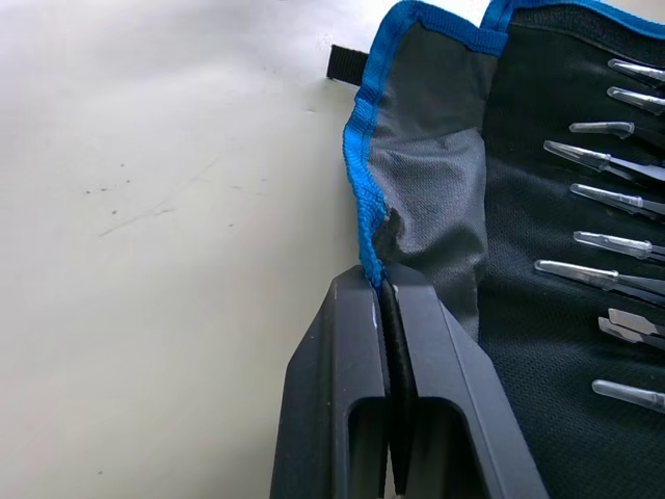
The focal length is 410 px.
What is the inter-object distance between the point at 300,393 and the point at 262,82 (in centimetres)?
15.8

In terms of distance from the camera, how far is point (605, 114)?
16.1cm

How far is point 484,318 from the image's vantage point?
11.4cm

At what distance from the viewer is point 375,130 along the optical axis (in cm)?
14.0

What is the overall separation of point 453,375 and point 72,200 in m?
0.13

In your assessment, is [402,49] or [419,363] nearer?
[419,363]

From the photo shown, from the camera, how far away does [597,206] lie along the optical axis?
0.14m

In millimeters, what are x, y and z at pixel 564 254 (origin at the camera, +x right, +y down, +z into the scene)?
(74, 2, 129)

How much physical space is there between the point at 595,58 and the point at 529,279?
0.359 ft

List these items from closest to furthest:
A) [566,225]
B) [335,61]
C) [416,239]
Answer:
[416,239] < [566,225] < [335,61]

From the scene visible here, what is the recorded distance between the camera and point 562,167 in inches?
6.03

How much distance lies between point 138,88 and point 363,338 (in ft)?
0.53

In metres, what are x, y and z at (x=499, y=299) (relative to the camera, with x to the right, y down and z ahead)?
(0.048, 0.015, 0.117)

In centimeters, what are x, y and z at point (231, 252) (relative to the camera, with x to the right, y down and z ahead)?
(-3.2, 0.1, 13.0)

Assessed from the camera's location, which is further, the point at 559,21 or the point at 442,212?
the point at 559,21

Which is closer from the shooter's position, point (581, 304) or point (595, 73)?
point (581, 304)

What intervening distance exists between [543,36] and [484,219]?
9.1 cm

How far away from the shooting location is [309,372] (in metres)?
0.06

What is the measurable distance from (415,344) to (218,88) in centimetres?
15.5

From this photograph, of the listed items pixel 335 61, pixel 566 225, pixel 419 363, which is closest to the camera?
pixel 419 363

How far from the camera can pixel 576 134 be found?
0.16 metres

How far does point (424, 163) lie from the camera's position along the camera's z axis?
13.1cm

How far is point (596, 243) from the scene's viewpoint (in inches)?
5.21
